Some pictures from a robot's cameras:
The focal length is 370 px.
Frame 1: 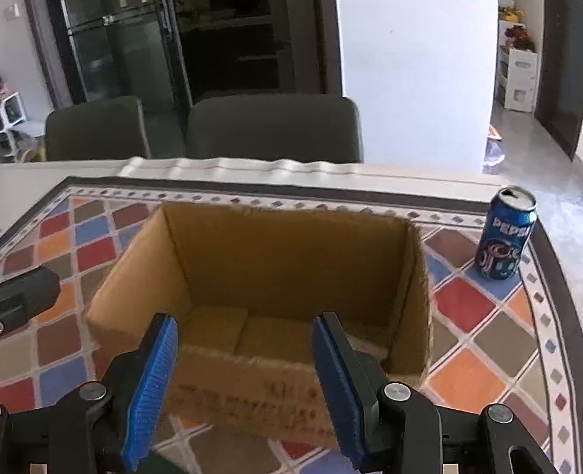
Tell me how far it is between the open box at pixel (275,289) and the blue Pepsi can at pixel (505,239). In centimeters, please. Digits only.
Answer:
27.5
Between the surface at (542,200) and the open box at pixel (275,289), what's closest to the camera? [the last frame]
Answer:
open box at pixel (275,289)
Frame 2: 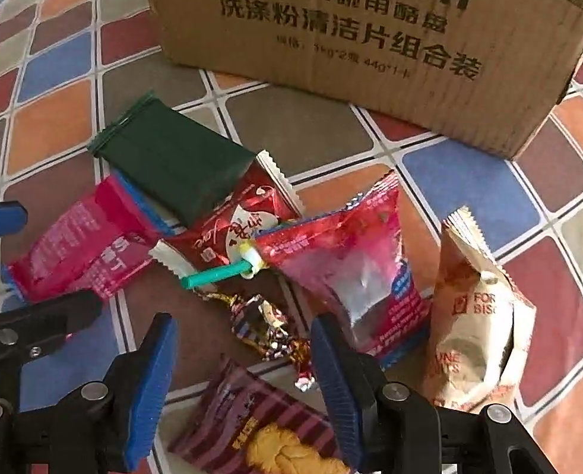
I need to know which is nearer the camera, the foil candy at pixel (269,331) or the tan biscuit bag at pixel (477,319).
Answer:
tan biscuit bag
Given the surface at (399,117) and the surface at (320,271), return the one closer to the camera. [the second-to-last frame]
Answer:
surface at (320,271)
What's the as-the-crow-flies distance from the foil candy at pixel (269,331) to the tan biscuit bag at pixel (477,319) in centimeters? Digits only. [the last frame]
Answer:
7.2
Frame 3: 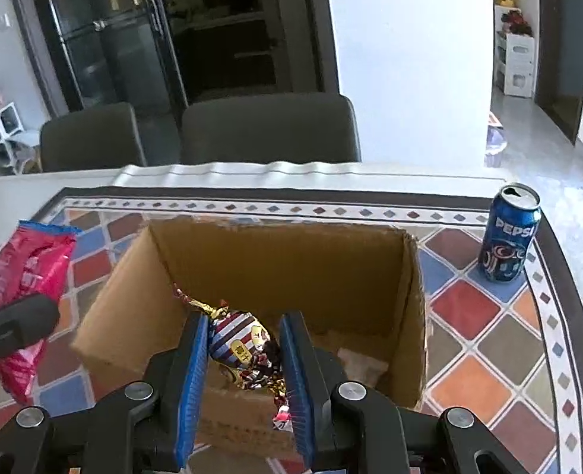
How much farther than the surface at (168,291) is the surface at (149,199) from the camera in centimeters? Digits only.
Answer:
29.0
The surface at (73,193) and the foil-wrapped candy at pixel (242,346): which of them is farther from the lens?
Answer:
surface at (73,193)
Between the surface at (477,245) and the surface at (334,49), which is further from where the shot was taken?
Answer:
surface at (334,49)
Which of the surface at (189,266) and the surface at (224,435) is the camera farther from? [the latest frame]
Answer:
surface at (189,266)
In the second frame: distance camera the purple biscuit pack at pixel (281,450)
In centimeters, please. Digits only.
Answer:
11.8
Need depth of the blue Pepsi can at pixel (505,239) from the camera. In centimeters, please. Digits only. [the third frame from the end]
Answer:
38.1
